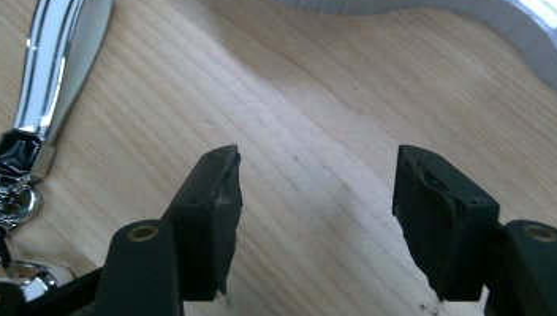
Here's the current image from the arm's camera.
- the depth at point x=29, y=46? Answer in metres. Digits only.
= 0.133
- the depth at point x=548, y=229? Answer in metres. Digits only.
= 0.065
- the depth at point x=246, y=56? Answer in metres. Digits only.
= 0.151
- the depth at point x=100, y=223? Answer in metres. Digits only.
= 0.137
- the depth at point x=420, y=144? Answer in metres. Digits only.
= 0.144
